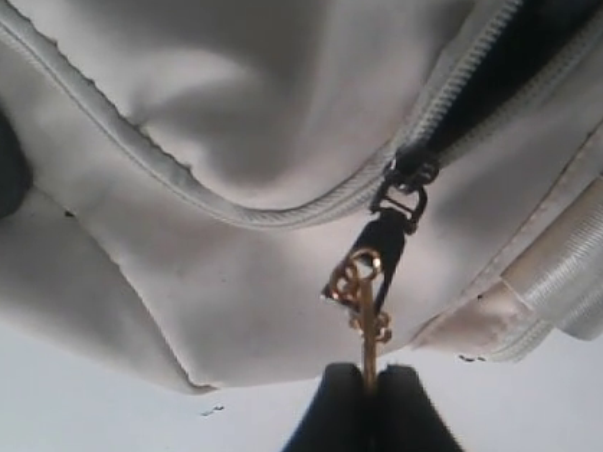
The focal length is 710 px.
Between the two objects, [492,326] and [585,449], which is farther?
[585,449]

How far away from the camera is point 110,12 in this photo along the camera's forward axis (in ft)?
0.535

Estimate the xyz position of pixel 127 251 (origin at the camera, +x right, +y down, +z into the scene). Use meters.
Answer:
(-0.049, 0.007, 0.206)

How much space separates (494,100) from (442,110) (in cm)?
1.4

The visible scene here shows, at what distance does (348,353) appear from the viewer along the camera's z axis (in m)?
0.198

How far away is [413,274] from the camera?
187 mm

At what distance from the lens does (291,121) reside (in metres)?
0.165

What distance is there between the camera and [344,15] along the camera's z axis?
0.165 metres

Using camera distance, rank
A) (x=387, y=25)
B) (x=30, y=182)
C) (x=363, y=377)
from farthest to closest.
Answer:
(x=30, y=182)
(x=387, y=25)
(x=363, y=377)

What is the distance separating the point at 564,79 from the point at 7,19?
131 mm

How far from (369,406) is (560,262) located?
103mm

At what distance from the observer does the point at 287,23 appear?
0.165 m

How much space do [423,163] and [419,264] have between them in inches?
1.36

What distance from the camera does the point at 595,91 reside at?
0.169 m

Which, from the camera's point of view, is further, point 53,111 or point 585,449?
point 585,449

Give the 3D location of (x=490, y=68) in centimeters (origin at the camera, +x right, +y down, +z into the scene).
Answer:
(4.4, -3.6, 16.1)

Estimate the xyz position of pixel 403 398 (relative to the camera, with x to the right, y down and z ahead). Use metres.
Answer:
(0.015, 0.025, 0.101)

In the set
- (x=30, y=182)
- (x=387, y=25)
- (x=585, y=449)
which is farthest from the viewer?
(x=585, y=449)

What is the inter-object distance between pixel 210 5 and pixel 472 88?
6.3 cm

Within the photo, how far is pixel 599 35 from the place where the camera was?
0.162 m

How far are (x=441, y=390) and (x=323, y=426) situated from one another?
0.271m

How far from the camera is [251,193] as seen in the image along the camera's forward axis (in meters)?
0.165

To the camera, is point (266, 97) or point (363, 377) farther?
point (266, 97)
